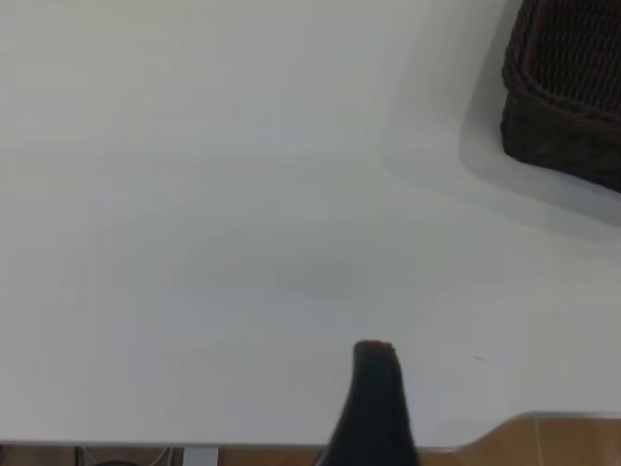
### Tell me how far it is between point x=449, y=151 and point x=465, y=422. I need it in cm. Number only.
22.4

### Tell me how far it is between point x=258, y=321 and point x=466, y=296. I need it in cm. Number only.
15.9

### Tell me how far it is between point x=319, y=73 and point x=451, y=82. I need it in cm. Number only.
11.7

### Which one is closer up, point x=466, y=296 or point x=451, y=82?
point x=466, y=296

### What distance separates point x=439, y=336 from the camera? I need it in cm. Number only.
49.4

### Point x=465, y=422 or point x=449, y=151, which one's closer?
point x=465, y=422

